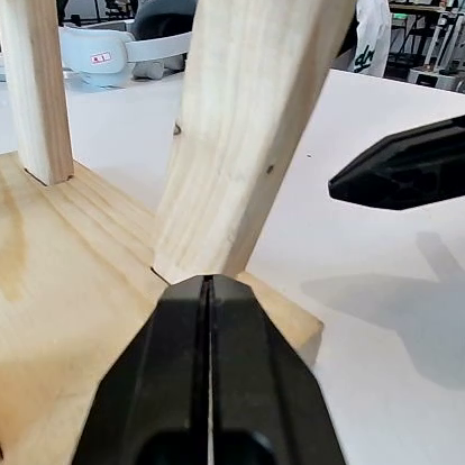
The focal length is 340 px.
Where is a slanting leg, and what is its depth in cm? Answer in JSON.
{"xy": [26, 5], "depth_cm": 16.6}
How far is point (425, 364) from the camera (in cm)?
14.5
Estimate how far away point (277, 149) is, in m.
0.103
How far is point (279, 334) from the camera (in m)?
0.069
